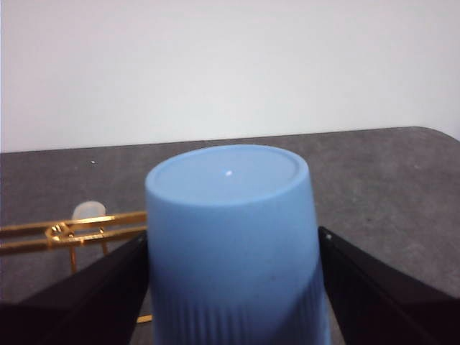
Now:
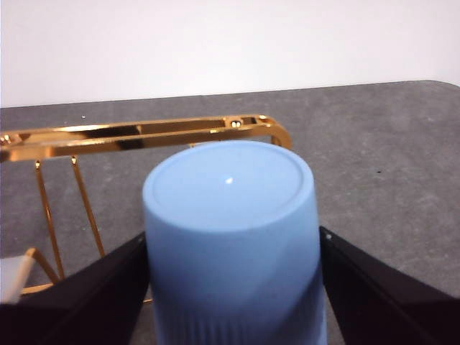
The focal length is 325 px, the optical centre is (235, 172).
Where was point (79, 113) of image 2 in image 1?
[89, 158]
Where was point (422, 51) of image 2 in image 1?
[409, 101]
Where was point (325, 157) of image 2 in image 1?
[318, 204]
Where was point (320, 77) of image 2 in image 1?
[314, 125]
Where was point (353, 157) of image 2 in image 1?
[345, 204]
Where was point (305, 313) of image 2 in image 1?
on the gripper
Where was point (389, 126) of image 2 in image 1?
[378, 173]
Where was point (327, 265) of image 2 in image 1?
on the gripper
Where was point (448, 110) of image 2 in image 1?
[434, 157]
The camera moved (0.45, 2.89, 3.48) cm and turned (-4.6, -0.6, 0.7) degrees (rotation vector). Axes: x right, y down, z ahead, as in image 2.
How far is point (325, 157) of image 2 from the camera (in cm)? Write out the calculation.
In image 1: (318, 204)
Lens distortion: small
With the camera's turn undone = (318, 204) rotated by (4.6, 0.6, -0.7) degrees = (321, 177)
Shift in y = 177 - 157 = 20 px
Pixels from centre = 177 - 172 = 5 px
Depth = (focal length · move down - pixels from centre · move ahead) / shift = (325 · 2.89 - 5 · 3.48) / 20 = (939.25 - 17.4) / 20 = 921.85 / 20 = 46.1 cm
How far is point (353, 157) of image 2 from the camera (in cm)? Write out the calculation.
In image 1: (345, 204)
Lens distortion: small
With the camera's turn undone = (345, 204) rotated by (4.6, 0.6, -0.7) degrees = (349, 177)
Shift in y = 177 - 157 = 20 px
Pixels from centre = 177 - 172 = 5 px
Depth = (focal length · move down - pixels from centre · move ahead) / shift = (325 · 2.89 - 5 · 3.48) / 20 = (939.25 - 17.4) / 20 = 921.85 / 20 = 46.1 cm
